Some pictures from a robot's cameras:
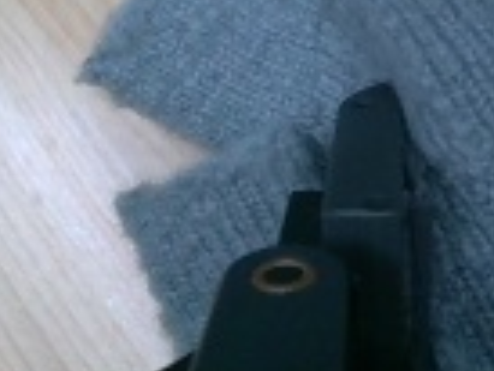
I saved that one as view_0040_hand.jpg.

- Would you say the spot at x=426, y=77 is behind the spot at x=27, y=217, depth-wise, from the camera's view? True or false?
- False.
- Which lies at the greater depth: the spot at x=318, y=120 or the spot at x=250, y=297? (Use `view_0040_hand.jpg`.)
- The spot at x=318, y=120.
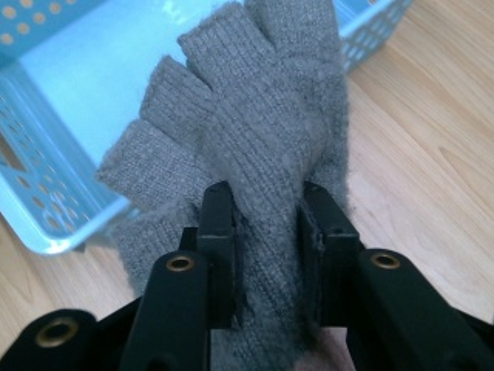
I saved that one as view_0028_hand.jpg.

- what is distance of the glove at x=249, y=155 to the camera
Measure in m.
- 0.098 m.
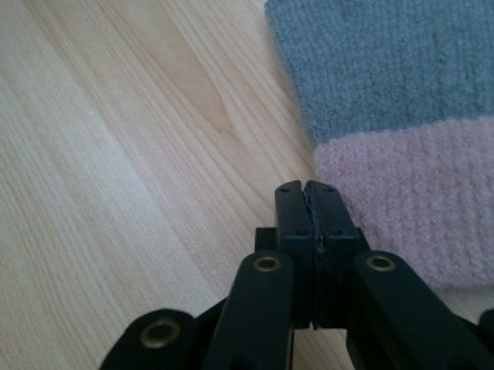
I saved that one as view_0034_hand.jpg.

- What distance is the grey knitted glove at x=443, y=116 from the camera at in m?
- 0.111 m.
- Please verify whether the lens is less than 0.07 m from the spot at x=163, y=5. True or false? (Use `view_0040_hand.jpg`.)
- False.
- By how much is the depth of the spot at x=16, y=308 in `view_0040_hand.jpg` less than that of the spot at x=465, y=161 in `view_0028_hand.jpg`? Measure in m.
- 0.089 m.
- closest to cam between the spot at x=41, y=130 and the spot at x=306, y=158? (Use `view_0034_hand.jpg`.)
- The spot at x=306, y=158.
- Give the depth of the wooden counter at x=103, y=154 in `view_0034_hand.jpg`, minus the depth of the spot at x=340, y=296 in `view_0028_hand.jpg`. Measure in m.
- 0.064 m.
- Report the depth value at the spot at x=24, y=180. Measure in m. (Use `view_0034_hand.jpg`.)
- 0.147 m.
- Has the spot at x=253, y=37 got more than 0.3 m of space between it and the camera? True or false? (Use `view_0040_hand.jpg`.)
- False.
